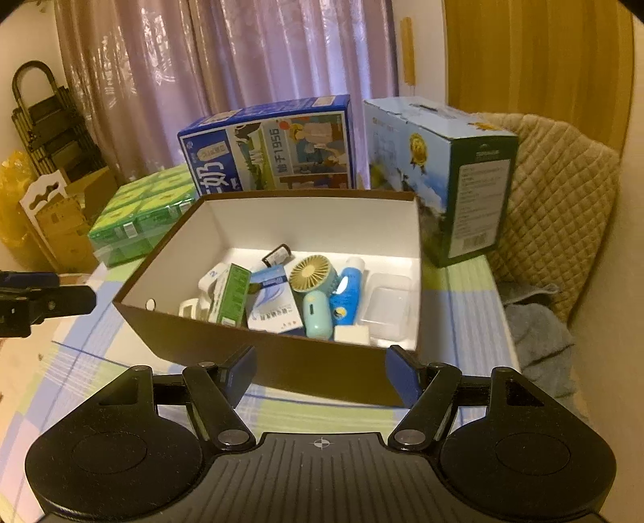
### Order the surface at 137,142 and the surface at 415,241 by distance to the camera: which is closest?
The surface at 415,241

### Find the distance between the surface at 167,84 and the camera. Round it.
1.16 meters

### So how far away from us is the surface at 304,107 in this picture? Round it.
0.38 meters

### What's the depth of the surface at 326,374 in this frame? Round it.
0.27 meters

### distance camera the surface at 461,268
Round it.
0.43 meters

